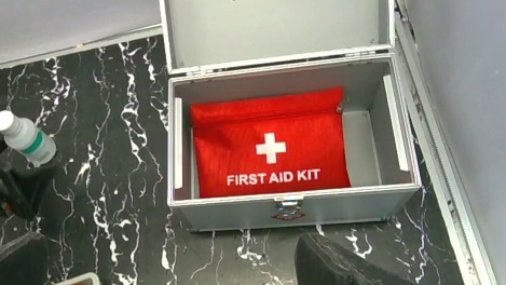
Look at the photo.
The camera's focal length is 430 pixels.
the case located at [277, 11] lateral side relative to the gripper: right
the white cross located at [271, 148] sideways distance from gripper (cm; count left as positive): -10.8
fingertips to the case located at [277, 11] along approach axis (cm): 39.8
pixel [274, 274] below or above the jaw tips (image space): below
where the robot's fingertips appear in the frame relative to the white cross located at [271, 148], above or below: below
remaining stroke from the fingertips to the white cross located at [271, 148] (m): 0.289
